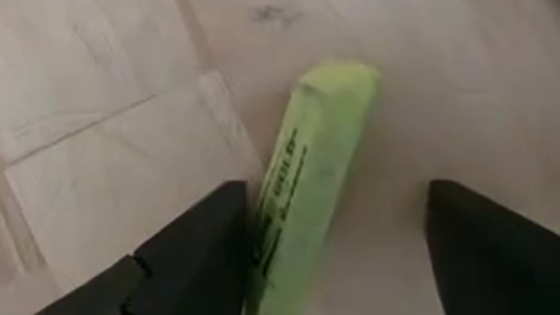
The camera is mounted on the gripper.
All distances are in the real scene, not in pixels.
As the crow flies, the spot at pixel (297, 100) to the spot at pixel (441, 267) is 3.7 centimeters.
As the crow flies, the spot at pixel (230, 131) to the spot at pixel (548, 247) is 4.9 centimeters.
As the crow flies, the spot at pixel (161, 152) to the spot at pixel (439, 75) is 4.7 centimeters.
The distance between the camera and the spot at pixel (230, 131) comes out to 9.6 centimeters.
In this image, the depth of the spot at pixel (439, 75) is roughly 9.2 centimeters.
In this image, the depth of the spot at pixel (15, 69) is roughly 9.6 centimeters.
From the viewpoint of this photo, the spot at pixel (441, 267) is 9.7 centimeters away.
